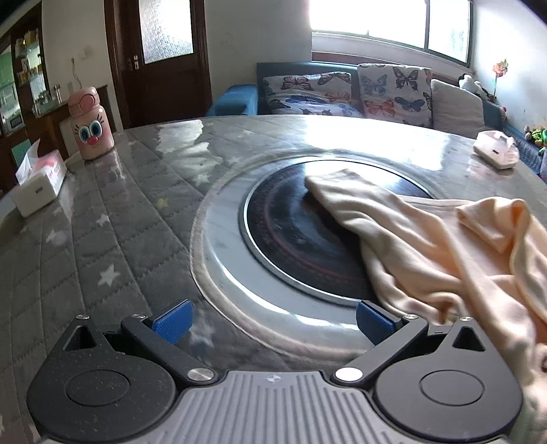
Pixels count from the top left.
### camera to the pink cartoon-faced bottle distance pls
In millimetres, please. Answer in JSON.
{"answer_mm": 360}

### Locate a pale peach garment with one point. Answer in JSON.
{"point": [441, 253]}

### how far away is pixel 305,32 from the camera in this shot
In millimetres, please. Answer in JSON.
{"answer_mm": 1393}

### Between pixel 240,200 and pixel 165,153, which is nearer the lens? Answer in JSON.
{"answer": "pixel 240,200"}

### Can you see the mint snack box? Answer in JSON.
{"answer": false}

